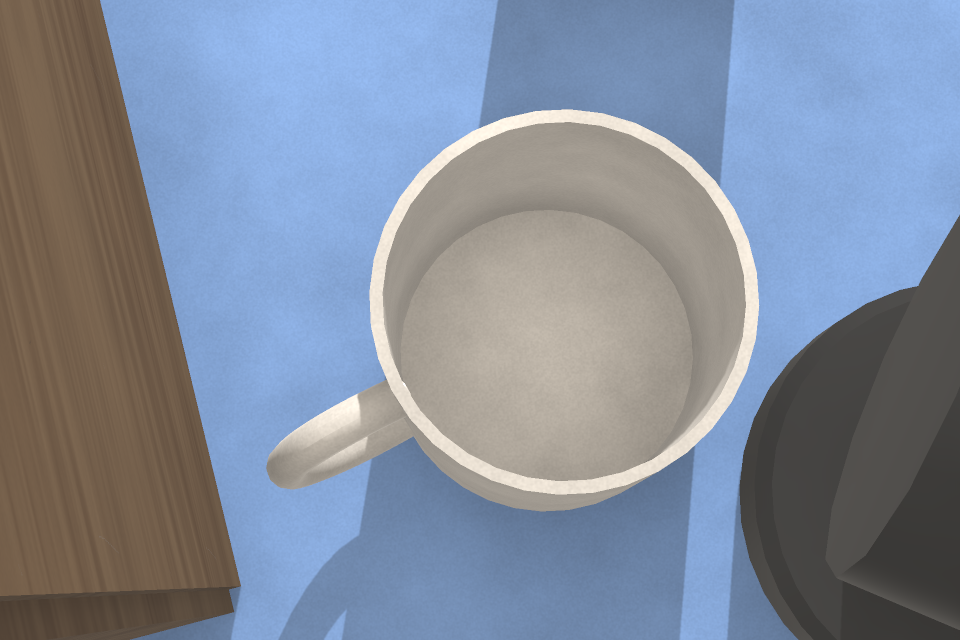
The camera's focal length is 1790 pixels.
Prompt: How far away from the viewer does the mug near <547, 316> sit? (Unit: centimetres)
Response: Roughly 50.7 centimeters

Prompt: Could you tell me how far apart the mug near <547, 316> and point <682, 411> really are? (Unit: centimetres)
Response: Roughly 4.6 centimeters

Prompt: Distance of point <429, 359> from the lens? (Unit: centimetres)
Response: Roughly 50.5 centimeters

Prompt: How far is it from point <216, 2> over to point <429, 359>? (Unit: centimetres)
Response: Roughly 12.3 centimeters

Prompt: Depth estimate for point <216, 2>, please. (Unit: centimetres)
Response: Roughly 52.4 centimeters

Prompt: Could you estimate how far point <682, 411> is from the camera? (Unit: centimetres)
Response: Roughly 49.9 centimeters

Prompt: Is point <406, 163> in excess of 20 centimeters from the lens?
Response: Yep

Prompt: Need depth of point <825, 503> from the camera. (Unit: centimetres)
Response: Roughly 46.9 centimeters

